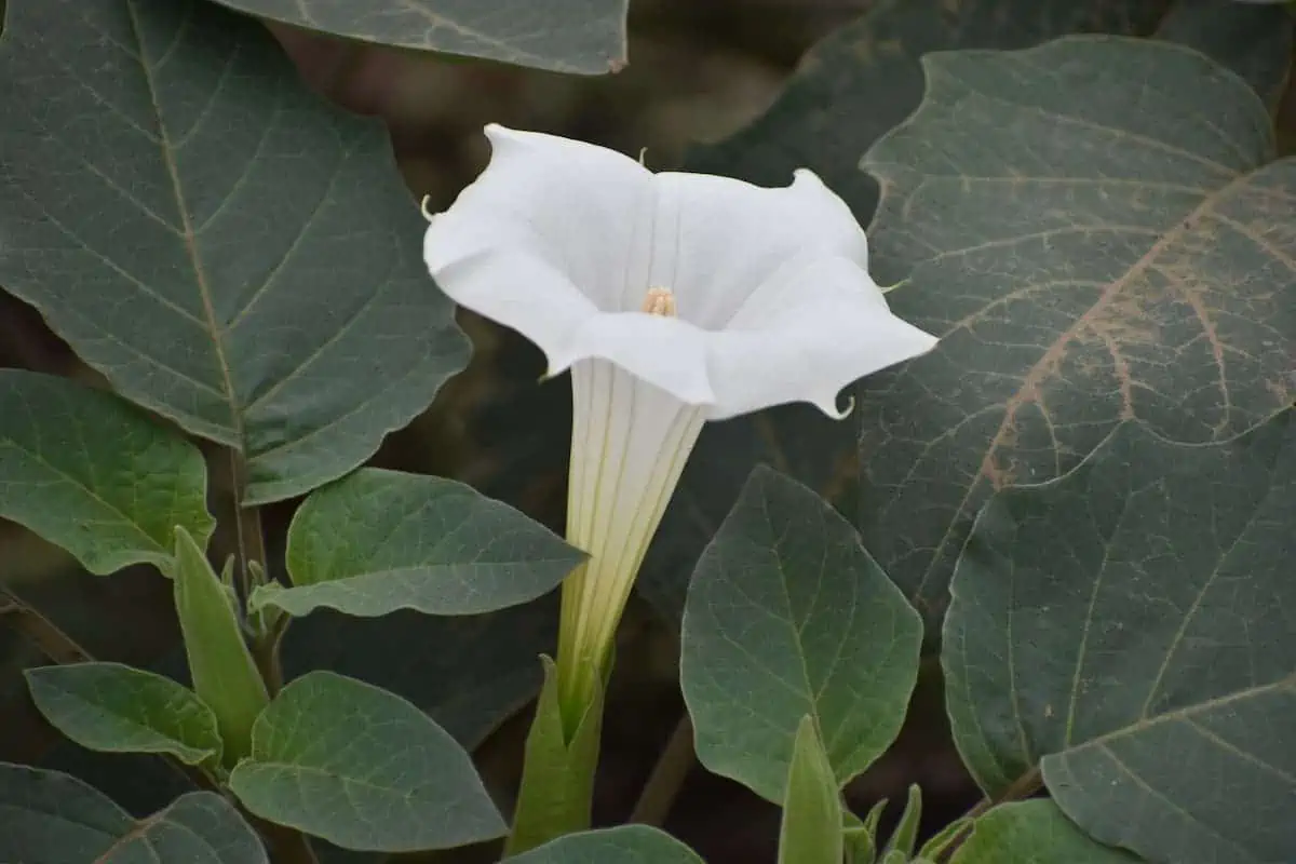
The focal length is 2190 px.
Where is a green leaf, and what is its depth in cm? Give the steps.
Location: (792, 640)
Edge pixels: (779, 474), (782, 798)
Size in the image = √((782 − 779)² + (798 − 474)²) = 324 px
Physical size ≈ 7.6 cm
Distance from the camera = focal length × physical size / size in the image = 2190 × 7.6 / 324 = 51.4 cm
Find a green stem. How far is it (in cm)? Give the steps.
Location: (666, 777)
Edge pixels: (644, 824), (691, 718)
Size in the image = √((691 − 644)² + (824 − 718)²) = 116 px
Physical size ≈ 3.4 cm
Distance from the camera = focal length × physical size / size in the image = 2190 × 3.4 / 116 = 64.2 cm
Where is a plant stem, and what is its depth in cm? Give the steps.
Location: (245, 526)
Edge pixels: (234, 449), (246, 599)
Size in the image = √((246 − 234)² + (599 − 449)²) = 150 px
Physical size ≈ 3.8 cm
Distance from the camera = focal length × physical size / size in the image = 2190 × 3.8 / 150 = 55.5 cm
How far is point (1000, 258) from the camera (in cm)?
58.2
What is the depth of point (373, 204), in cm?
56.4
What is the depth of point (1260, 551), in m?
0.516
